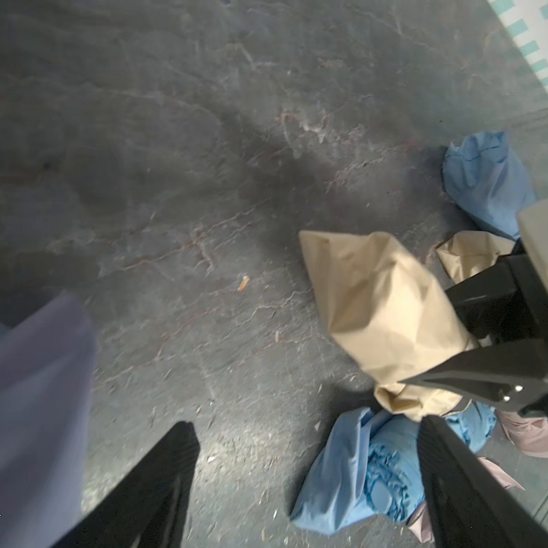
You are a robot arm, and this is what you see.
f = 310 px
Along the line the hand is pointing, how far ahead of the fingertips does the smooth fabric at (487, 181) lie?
About 22.2 cm.
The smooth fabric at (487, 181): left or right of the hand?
Right.
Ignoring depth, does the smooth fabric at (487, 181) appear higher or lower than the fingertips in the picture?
Higher.
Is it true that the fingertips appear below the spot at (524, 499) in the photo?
No.
